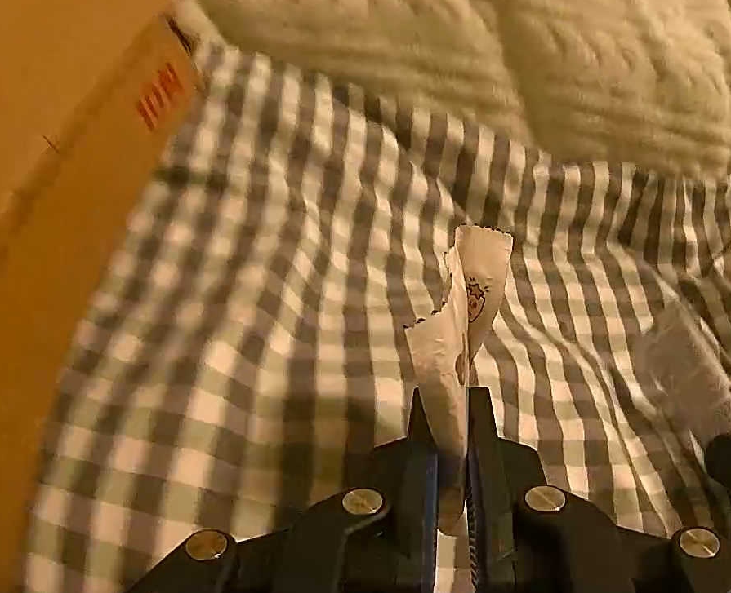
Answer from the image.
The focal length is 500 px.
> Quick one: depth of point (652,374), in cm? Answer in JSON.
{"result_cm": 21.2}
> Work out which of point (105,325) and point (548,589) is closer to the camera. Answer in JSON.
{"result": "point (548,589)"}
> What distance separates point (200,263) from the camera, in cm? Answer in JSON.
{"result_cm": 19.4}
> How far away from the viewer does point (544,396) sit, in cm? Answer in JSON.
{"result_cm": 19.9}
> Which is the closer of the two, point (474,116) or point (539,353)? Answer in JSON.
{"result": "point (539,353)"}
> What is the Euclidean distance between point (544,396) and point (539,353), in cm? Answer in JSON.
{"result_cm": 2.4}
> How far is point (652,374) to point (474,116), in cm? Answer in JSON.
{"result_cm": 16.6}
